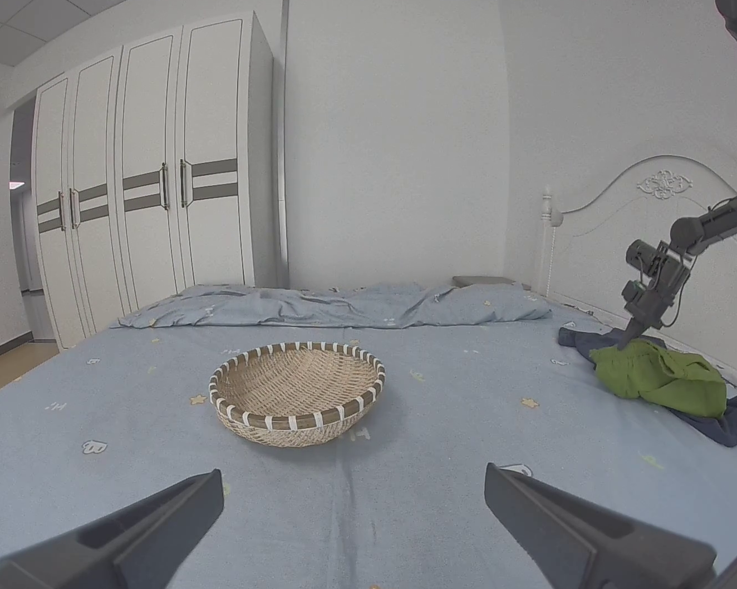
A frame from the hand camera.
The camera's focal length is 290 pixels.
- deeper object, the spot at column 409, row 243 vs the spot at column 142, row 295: the spot at column 409, row 243
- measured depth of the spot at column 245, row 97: 1.20 meters
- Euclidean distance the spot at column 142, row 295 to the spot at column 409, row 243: 1.67 meters
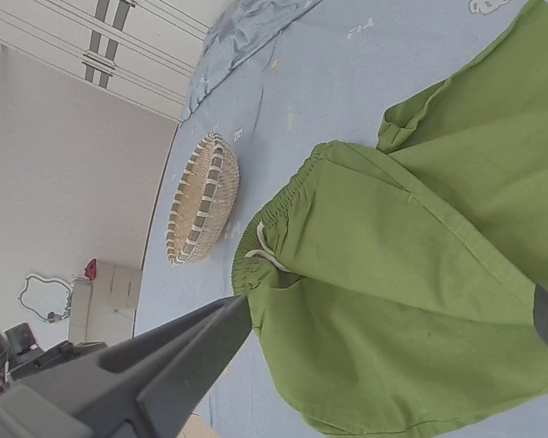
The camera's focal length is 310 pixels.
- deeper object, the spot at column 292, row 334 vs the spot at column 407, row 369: the spot at column 292, row 334
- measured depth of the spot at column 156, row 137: 2.73 meters
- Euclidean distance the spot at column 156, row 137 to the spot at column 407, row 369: 2.86 meters
